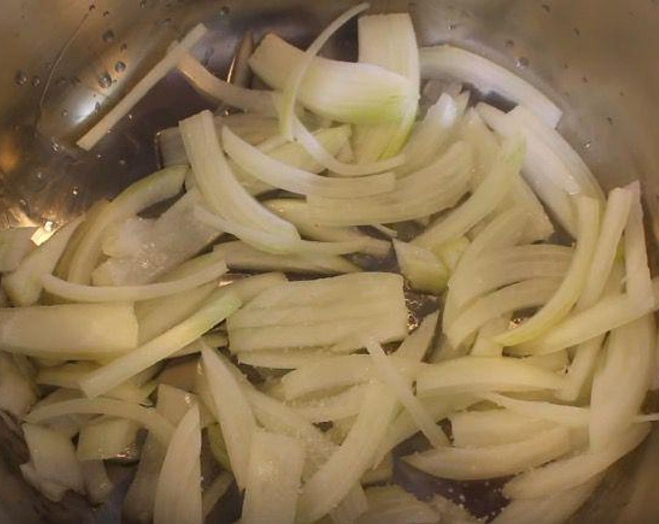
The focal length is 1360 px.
[request] Where along the depth axis is the translucent onion slice at (128, 289), counting from the camera in centimeters? Answer in JSON.
[reply] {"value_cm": 38.9}
[request] Compute the depth of point (262, 86) in camera coordinates. Measure in centimeters. Answer in JSON.
[reply] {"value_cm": 43.4}
[request] Looking at this photo, what's the depth of point (115, 127) in centimeters? Answer in JSON.
[reply] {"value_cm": 43.2}
[request] How far from the translucent onion slice at (128, 289) is point (262, 86) in centimeters? Answer in JSON.
[reply] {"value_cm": 8.6}
[request] Quick one: depth of point (616, 360) in centimeters? Answer in JSON.
[reply] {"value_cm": 38.7}
[request] Camera-to-point (604, 294) range in centimeters? Answer in JSON.
[reply] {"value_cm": 39.7}
